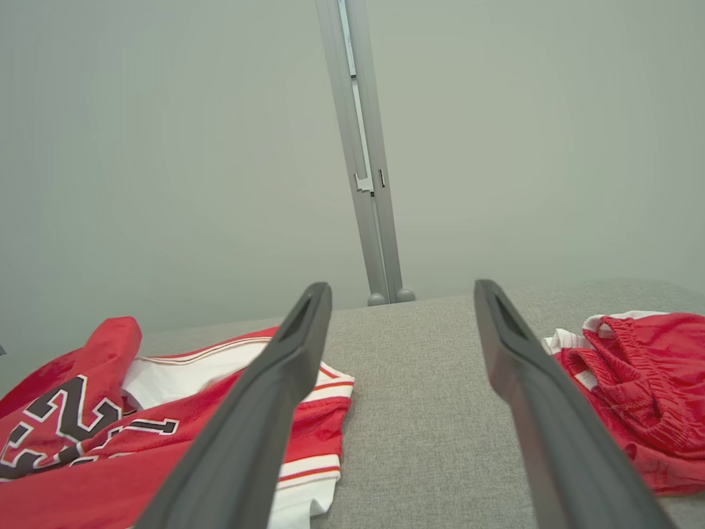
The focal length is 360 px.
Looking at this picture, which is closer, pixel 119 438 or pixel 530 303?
pixel 119 438

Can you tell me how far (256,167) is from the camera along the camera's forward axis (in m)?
0.720

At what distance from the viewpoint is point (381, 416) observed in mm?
291

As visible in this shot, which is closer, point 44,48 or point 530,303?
point 530,303

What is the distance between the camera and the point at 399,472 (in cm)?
24.4

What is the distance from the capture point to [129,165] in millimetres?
743

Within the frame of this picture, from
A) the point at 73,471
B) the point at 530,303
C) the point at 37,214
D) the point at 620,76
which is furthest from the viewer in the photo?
the point at 37,214

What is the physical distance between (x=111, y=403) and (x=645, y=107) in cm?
89.5

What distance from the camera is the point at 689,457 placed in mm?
187

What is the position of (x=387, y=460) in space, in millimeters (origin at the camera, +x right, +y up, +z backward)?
(25, -140, -254)

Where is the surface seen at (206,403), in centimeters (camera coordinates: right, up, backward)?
(-12.7, -12.2, -32.7)

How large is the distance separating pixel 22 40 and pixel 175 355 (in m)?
0.700

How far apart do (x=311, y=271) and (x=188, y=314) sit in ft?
1.018

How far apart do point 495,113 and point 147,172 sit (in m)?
0.684

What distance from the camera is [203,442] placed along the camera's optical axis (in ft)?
0.209

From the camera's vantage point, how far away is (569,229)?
70.1cm

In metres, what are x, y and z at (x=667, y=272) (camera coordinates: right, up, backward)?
(0.685, -0.019, -0.708)

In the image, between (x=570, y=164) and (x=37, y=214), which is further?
(x=37, y=214)

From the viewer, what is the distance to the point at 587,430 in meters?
0.059

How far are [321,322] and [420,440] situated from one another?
0.211 metres

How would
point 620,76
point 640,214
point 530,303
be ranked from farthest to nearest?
1. point 640,214
2. point 620,76
3. point 530,303

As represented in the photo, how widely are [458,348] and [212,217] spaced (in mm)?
596

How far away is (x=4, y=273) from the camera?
86.4 centimetres
